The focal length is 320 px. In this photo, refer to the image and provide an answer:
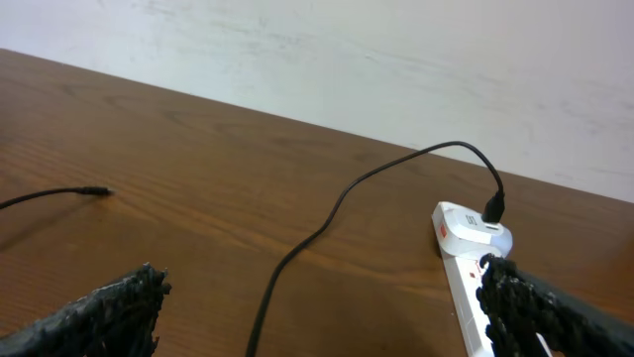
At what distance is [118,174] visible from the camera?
385mm

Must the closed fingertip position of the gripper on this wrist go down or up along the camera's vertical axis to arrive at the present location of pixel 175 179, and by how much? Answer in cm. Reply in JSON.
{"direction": "up", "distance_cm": 3.1}

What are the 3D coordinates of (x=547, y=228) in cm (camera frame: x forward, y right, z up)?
(46.4, 33.9, -7.5)

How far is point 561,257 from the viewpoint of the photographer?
41.4 centimetres

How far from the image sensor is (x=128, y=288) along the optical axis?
0.078m

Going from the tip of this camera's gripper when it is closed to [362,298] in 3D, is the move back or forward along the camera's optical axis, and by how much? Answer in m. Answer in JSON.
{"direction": "forward", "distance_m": 0.195}

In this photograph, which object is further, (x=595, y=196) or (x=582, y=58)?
(x=595, y=196)

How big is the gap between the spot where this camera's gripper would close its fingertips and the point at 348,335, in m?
0.189

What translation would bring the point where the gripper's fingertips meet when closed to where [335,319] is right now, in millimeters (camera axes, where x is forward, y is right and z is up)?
(173, 18, -84)

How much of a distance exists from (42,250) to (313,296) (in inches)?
9.48

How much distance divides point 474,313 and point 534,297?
9.22 inches

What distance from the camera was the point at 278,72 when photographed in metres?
0.582

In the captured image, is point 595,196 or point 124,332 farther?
point 595,196

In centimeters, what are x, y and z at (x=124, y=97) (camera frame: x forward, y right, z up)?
(57.3, -34.0, 14.2)

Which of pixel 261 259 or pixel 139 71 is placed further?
pixel 139 71

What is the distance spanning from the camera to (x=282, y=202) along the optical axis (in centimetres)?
39.0

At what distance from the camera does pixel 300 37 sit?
0.545 meters

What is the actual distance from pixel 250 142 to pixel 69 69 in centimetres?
44.4

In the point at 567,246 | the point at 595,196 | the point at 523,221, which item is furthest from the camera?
the point at 595,196

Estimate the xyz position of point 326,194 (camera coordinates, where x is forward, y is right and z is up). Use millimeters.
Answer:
(419, 16, -23)

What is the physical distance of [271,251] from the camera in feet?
1.053

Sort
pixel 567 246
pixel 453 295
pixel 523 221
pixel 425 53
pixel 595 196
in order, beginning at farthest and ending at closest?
pixel 595 196 > pixel 425 53 > pixel 523 221 > pixel 567 246 > pixel 453 295

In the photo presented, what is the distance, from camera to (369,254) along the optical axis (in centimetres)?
33.9

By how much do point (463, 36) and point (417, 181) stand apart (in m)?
0.243

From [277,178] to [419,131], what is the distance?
0.997 ft

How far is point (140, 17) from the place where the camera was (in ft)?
1.877

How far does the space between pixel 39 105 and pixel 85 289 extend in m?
0.402
